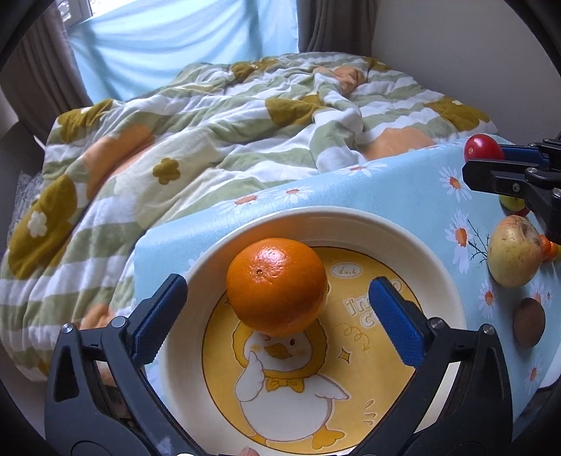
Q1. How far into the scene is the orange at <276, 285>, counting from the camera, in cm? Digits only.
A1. 10.9

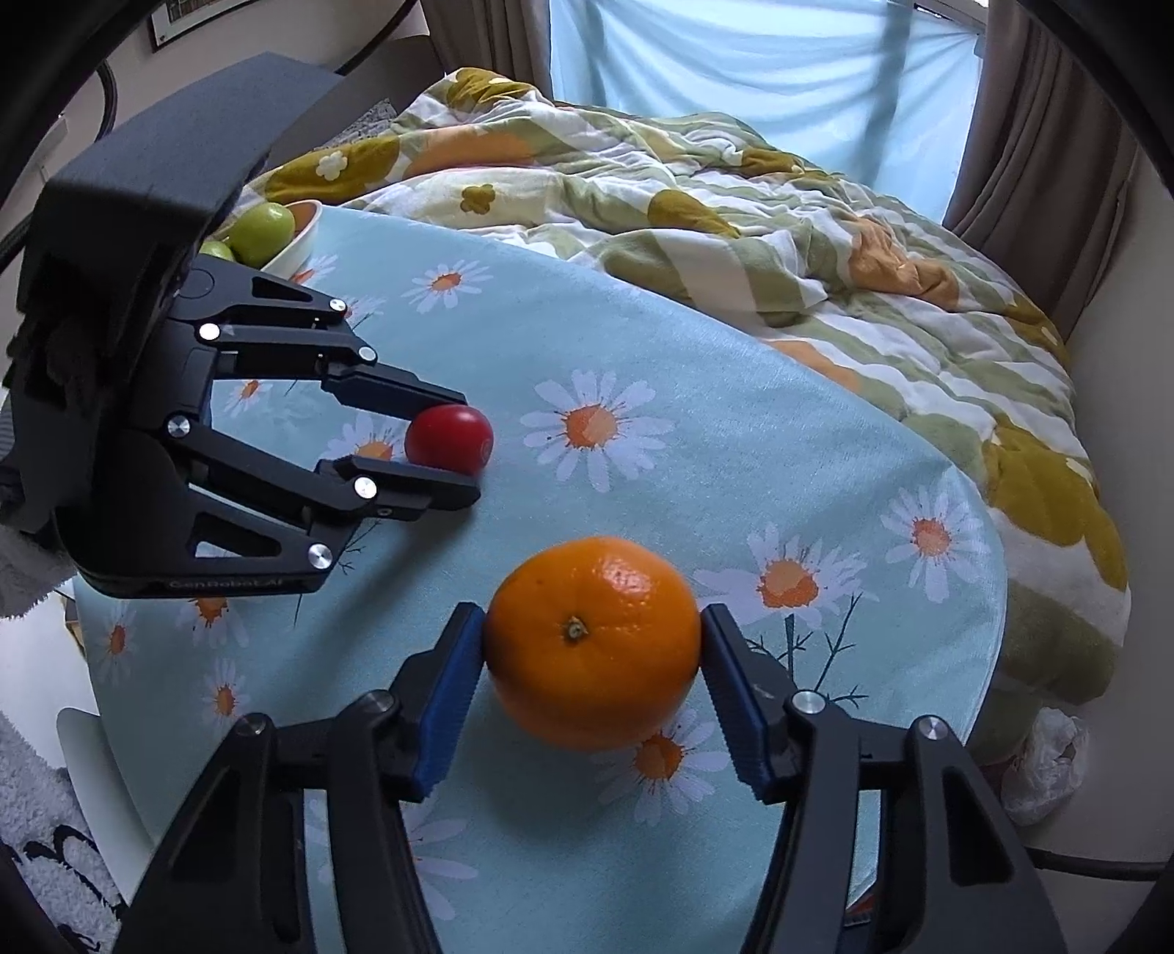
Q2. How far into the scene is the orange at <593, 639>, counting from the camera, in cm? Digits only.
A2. 10.0

